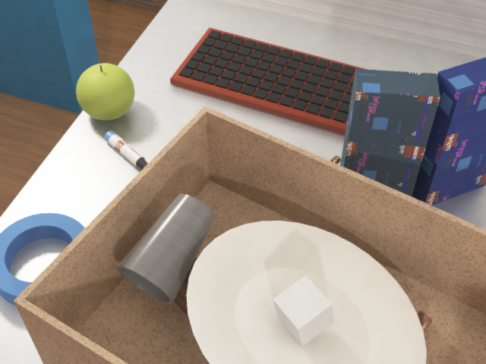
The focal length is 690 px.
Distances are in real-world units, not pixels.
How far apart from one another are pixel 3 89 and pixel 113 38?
0.428 metres

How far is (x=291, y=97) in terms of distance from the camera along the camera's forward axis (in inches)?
37.24

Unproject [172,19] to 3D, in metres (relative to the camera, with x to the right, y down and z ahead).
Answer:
(-0.110, -0.256, 1.087)

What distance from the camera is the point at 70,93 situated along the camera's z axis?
209.6 cm

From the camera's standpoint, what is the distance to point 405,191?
2.658ft

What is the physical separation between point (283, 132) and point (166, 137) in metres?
0.155

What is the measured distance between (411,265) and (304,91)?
311 millimetres

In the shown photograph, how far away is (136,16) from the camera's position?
8.185 feet

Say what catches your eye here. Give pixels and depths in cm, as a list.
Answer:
- keyboard (269, 79): 96.7 cm
- marker (125, 149): 88.0 cm

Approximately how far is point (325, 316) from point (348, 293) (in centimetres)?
9.0

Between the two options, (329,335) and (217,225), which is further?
(217,225)

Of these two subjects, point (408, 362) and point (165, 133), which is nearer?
point (408, 362)

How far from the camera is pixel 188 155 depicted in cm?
78.1

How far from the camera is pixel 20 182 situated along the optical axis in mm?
1972

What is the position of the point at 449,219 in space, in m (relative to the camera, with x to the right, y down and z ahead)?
(0.201, 0.037, 0.673)

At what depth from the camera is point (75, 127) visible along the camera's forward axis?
3.044 feet

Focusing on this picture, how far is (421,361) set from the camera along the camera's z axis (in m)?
0.654

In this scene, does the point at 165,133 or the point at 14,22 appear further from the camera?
the point at 14,22
